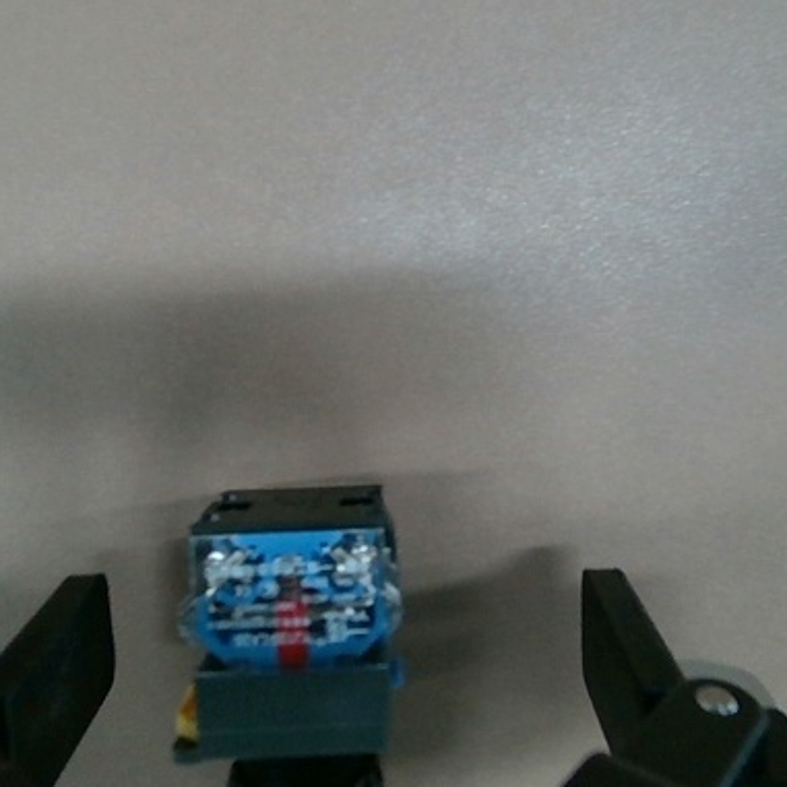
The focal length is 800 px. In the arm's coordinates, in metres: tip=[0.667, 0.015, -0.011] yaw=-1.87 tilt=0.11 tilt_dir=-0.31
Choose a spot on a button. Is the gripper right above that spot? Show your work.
Button: at (292, 608)
Spot straight below the gripper: (347, 585)
Offset right in the picture ≈ -0.007 m
Offset up in the picture ≈ 0.007 m, ignoring height (the point only appears below the landing spot because of the viewpoint)
Picture right, in the arm's axes = (cos(yaw), sin(yaw)) = (cos(-1.87), sin(-1.87)) = (-0.295, -0.956)
Picture up, in the arm's axes = (-sin(yaw), cos(yaw)) = (0.956, -0.295)
Move = offset right × picture right + offset up × picture up = -0.007 × (-0.295, -0.956) + 0.007 × (0.956, -0.295) = (0.009, 0.005) m
New position = tip + move = (0.667, 0.015) + (0.009, 0.005) = (0.676, 0.020) m
Distance to move = √(0.009² + 0.005²) = 0.010 m
Lined up (within 0.02 m)? 0.010 < 0.02, so yes
